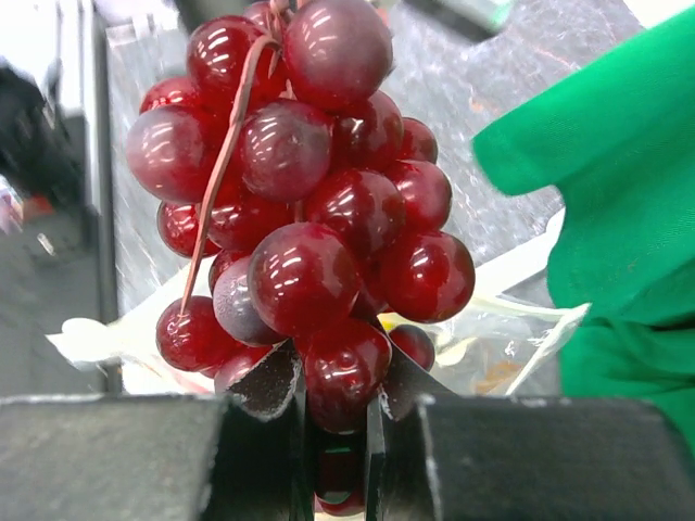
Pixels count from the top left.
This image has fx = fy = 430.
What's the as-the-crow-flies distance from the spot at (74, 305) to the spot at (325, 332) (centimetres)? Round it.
~43 centimetres.
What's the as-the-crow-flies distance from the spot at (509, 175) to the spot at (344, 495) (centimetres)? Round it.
~15 centimetres.
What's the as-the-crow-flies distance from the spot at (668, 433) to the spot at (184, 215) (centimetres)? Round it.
~11 centimetres.
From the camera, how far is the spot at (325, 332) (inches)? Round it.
~4 inches.
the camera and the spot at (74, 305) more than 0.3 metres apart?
Yes.
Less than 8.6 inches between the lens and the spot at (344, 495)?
Yes.
